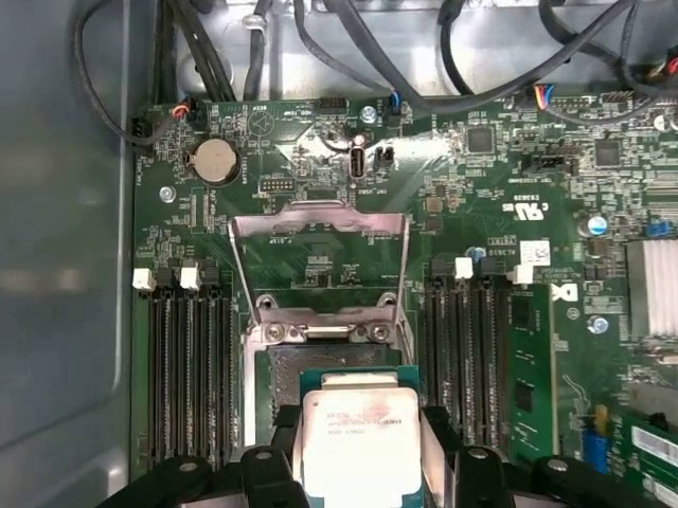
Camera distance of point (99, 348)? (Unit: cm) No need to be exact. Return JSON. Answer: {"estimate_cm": 17}
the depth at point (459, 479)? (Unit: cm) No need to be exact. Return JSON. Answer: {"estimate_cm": 10}
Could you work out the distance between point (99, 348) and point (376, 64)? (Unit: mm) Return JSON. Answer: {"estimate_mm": 158}
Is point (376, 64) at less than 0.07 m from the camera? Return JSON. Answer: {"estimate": false}
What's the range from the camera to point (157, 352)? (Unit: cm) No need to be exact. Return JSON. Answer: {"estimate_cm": 19}
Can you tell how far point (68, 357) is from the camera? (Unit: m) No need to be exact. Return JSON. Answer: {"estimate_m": 0.15}
